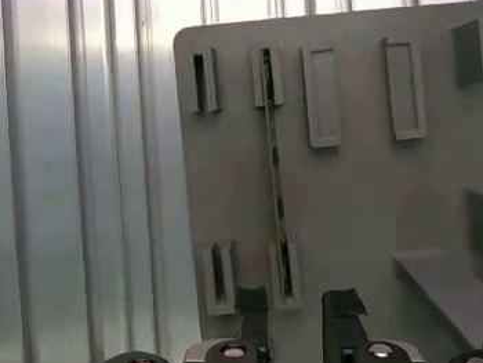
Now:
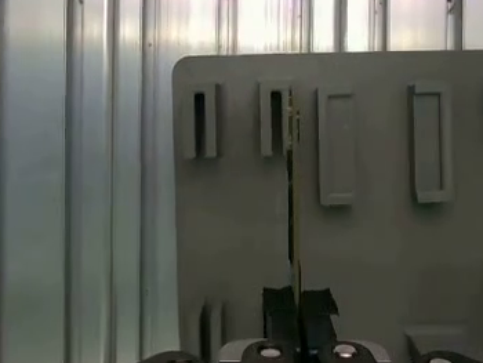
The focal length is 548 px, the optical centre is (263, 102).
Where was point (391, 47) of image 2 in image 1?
[356, 8]
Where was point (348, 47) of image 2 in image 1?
[317, 11]
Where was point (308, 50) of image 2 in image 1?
[283, 16]
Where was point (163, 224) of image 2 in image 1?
[166, 179]
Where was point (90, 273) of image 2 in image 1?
[104, 228]
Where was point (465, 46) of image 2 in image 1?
[421, 2]
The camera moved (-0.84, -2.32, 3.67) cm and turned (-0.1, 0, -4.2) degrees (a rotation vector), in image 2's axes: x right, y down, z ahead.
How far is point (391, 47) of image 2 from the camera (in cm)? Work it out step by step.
In image 1: (356, 8)
Lens distortion: small
Corrected for the turn = (356, 8) rotated by (0.1, 0, 4.2) degrees = (363, 14)
Parallax in y = 14 − 47 = -33 px
Pixels from centre = 14 − 102 = -88 px
Depth = (focal length × move down − pixels from centre × move ahead) / parallax = (548 × (-2.32) − (-88) × 3.67) / (-33) = (-1271.36 − (-322.96)) / (-33) = -948.4 / (-33) = 28.7 cm
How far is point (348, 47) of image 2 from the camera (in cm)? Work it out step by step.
In image 1: (317, 11)
Lens distortion: small
Corrected for the turn = (317, 11) rotated by (0.1, 0, 4.2) degrees = (324, 14)
Parallax in y = 14 − 47 = -33 px
Pixels from centre = 14 − 102 = -88 px
Depth = (focal length × move down − pixels from centre × move ahead) / parallax = (548 × (-2.32) − (-88) × 3.67) / (-33) = (-1271.36 − (-322.96)) / (-33) = -948.4 / (-33) = 28.7 cm
